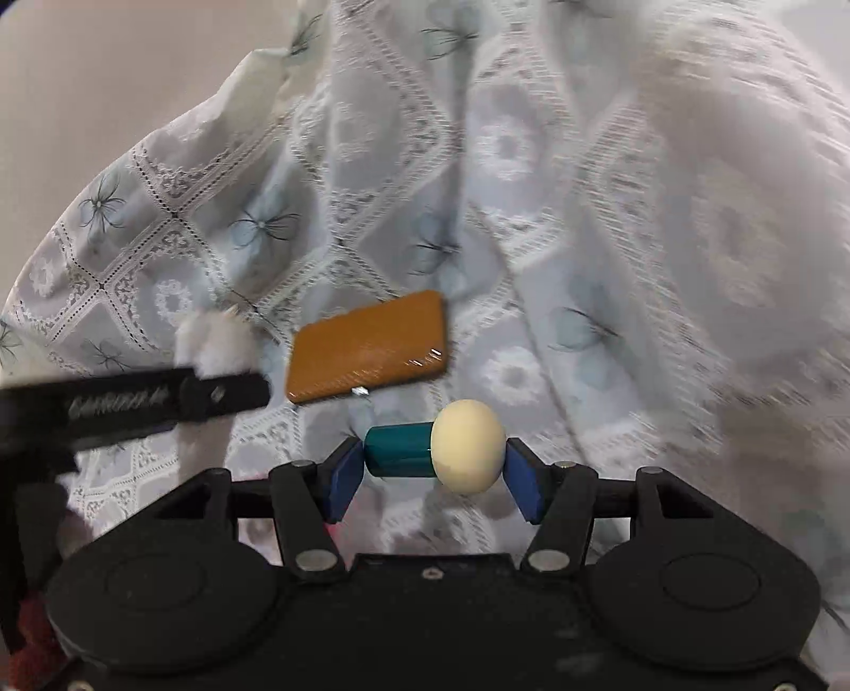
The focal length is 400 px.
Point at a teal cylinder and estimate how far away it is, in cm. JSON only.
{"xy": [399, 452], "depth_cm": 14.5}
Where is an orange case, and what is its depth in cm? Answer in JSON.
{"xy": [370, 346], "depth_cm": 33.2}
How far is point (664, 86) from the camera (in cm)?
10.1
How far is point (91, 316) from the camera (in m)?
0.301
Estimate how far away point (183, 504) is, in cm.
7.4
